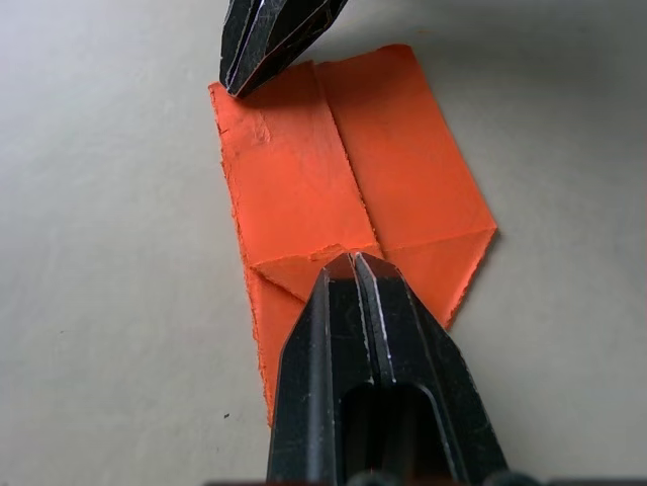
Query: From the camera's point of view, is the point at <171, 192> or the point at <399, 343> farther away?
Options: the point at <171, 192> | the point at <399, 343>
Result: the point at <171, 192>
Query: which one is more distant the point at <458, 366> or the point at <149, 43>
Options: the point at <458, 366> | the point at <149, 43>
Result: the point at <149, 43>
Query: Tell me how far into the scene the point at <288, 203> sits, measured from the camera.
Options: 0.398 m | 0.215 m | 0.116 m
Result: 0.116 m
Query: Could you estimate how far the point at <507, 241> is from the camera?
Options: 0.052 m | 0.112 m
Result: 0.112 m
